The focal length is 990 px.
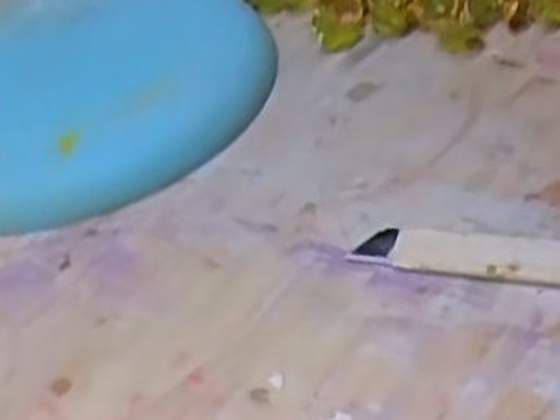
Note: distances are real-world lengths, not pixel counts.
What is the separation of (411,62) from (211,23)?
102 mm

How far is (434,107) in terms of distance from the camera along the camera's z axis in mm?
411

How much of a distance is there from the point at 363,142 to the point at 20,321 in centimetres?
14.6

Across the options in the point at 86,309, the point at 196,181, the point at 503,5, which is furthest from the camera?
the point at 503,5

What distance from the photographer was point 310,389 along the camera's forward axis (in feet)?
1.029

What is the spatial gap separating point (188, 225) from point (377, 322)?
95 mm

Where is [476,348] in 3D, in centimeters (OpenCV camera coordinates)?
(6.3, 4.4, 31.2)

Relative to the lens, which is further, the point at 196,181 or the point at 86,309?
the point at 196,181

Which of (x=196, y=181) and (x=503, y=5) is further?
(x=503, y=5)

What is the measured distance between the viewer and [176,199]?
1.317 ft

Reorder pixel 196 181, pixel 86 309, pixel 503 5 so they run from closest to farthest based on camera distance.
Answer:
pixel 86 309 → pixel 196 181 → pixel 503 5

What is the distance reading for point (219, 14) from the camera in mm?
487

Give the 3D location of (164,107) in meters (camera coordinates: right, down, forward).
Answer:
(-0.049, -0.045, 0.445)

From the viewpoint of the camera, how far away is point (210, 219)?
0.387 meters

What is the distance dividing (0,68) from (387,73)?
0.185 m

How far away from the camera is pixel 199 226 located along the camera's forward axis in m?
0.386

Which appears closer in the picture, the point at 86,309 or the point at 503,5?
the point at 86,309

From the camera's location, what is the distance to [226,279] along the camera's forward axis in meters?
0.360

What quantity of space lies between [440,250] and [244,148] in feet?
0.351

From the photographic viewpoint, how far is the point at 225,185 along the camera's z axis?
40.1 cm

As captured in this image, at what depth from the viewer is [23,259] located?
1.299ft

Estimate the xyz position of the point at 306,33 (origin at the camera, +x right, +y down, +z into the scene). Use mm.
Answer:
(13, -84, 476)

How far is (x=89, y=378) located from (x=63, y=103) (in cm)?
16.1
